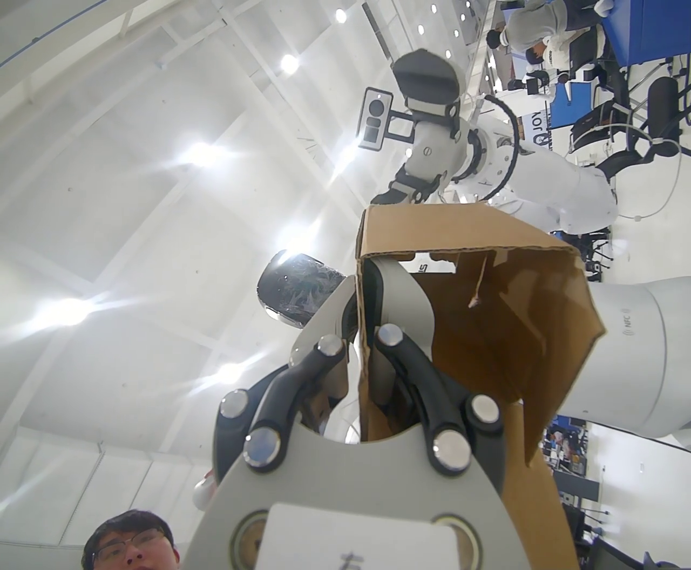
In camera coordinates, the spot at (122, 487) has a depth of 282cm.
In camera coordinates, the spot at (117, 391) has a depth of 269cm.
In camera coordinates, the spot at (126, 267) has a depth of 262cm.
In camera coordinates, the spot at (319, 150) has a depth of 391cm.
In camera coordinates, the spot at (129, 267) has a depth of 263cm.
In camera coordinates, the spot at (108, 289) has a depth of 254cm.
